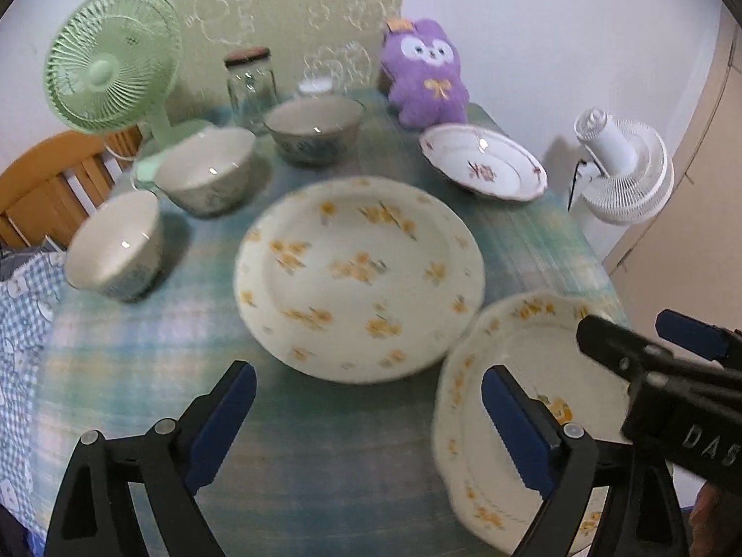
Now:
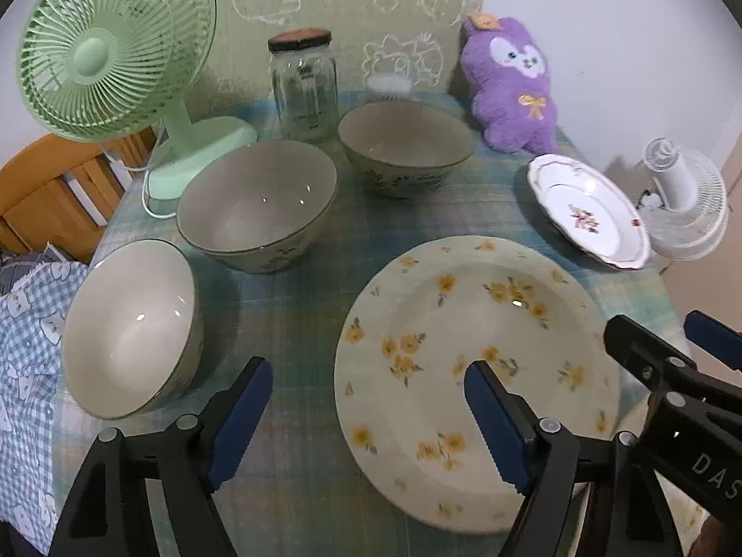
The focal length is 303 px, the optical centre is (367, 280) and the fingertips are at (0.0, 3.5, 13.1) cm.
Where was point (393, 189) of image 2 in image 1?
[300, 153]
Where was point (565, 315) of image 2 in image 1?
[429, 226]
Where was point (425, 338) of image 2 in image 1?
[310, 246]
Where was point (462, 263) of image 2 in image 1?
[341, 194]
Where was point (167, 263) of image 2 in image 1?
[145, 203]
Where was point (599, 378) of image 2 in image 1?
[459, 271]
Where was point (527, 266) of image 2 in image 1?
[395, 193]
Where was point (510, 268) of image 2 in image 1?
[380, 196]
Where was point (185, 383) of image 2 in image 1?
[145, 272]
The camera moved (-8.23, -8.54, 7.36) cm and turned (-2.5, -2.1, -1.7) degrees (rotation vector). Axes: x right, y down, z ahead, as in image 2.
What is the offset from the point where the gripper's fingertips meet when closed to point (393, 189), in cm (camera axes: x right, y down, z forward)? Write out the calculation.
Match in image 1: (300, 153)
Lens distortion: too large to triangulate
Depth by eye ≈ 24.7 cm
Right of the camera ≈ 2.2 cm
Down from the camera ≈ -7.7 cm
From the fingertips = (right, down, depth) - fingertips = (2.2, -7.7, 24.7) - (0.0, 3.5, 13.1) = (2.2, -11.2, 11.6) cm
Between the fingers? no
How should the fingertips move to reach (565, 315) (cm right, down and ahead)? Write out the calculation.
Match in image 1: (429, 226)
Lens distortion: too large to triangulate
Depth by eye ≈ 19.4 cm
Right of the camera ≈ 15.1 cm
Down from the camera ≈ 2.6 cm
From the fingertips = (right, down, depth) - fingertips = (15.1, 2.6, 19.4) - (0.0, 3.5, 13.1) = (15.1, -0.9, 6.3) cm
Between the fingers? no
